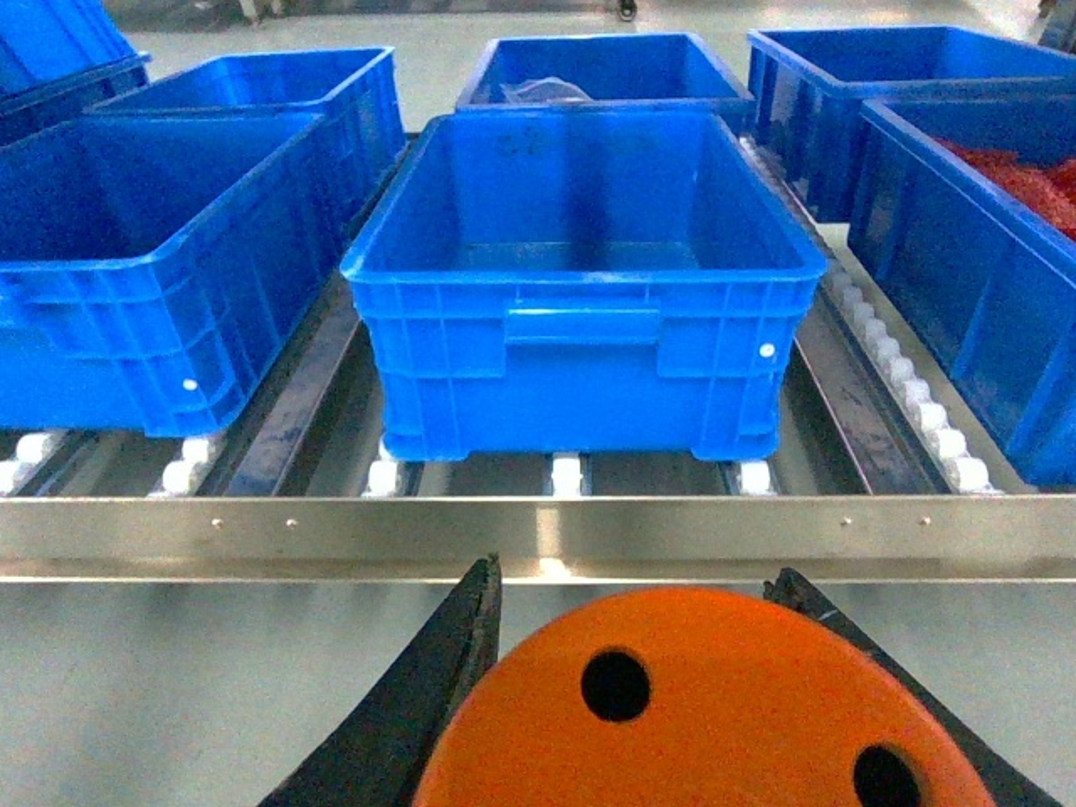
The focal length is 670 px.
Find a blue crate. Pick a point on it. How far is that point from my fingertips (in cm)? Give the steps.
Where the fingertips would meet: pixel (610, 569), depth: about 10.1 cm
Blue crate: pixel (622, 251), depth: about 83.5 cm
Forward = object depth - fingertip depth = 83.5 - 10.1 = 73.4 cm
Right of the fingertips: about 8.1 cm
Down from the fingertips: about -22.9 cm
Straight-line distance = sqrt(forward^2 + right^2 + down^2) = sqrt(73.4^2 + 8.1^2 + (-22.9)^2) = 77.3 cm
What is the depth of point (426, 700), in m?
0.07
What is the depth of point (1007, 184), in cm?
71.2
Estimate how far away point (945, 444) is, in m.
0.56
